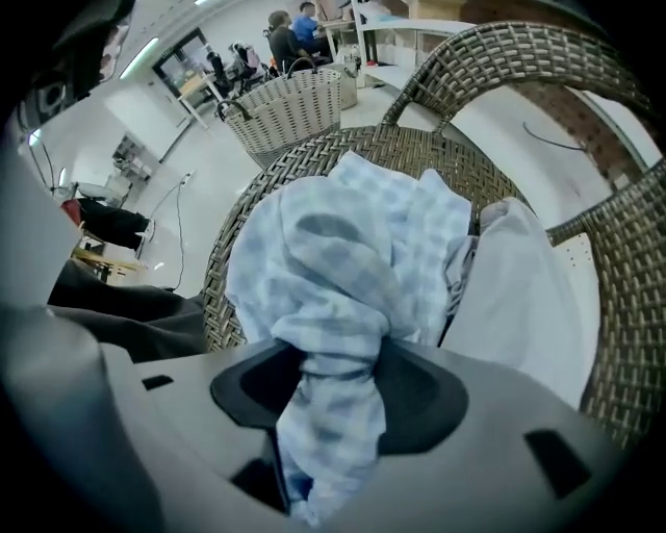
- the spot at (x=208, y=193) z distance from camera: 89.4 cm
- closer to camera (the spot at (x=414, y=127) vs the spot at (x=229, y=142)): The spot at (x=414, y=127)
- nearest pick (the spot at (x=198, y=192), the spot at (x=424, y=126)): The spot at (x=424, y=126)
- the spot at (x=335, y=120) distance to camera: 37.1 cm
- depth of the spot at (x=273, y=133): 34.3 cm
